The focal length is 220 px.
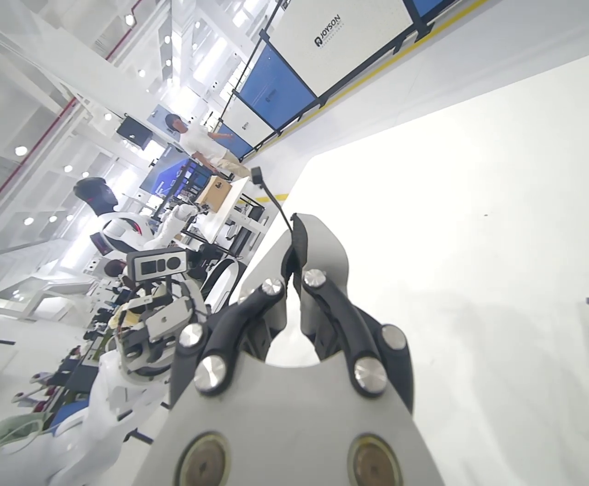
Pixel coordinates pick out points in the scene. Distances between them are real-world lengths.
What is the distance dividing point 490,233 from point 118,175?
6.11 meters

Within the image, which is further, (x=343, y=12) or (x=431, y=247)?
(x=343, y=12)

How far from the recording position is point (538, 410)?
159 mm

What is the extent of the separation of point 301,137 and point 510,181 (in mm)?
2748

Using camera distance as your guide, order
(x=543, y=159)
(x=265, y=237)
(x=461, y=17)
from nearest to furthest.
(x=543, y=159)
(x=265, y=237)
(x=461, y=17)

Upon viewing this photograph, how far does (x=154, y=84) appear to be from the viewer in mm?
4787

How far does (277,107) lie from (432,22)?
1.99 metres

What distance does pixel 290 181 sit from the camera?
2.30 m

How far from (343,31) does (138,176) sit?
4898 mm

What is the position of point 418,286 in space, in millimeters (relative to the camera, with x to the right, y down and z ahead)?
(157, 69, 270)

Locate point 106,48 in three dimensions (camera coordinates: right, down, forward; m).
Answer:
(-4.219, -4.038, 4.442)

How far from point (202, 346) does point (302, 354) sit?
0.34 m

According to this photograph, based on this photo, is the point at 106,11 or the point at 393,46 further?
the point at 106,11

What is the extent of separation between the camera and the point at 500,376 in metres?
0.18

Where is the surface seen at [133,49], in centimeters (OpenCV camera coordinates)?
(-358.8, -398.2, 443.2)

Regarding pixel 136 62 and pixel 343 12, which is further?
pixel 136 62

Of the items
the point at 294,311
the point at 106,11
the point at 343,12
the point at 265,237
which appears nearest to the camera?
the point at 294,311

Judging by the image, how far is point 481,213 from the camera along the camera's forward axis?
256mm

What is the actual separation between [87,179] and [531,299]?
6.579 feet

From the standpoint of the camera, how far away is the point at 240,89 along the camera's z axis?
3.08 meters

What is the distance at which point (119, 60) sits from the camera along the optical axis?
4389 mm

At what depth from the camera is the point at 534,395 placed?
164mm

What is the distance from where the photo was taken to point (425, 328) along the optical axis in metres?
0.24
